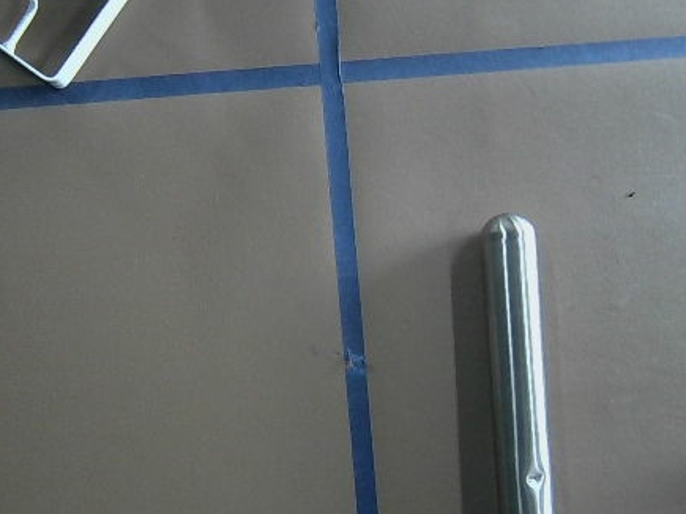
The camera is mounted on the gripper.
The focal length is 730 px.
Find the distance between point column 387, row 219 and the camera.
Approx. 35 centimeters
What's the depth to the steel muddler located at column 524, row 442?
Approx. 33 centimeters
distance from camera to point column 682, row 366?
Approx. 36 centimeters
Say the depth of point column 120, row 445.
Approx. 33 centimeters
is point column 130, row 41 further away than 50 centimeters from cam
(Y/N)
N
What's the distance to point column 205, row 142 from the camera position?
Approx. 34 centimeters
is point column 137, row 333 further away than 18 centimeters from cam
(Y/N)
Y
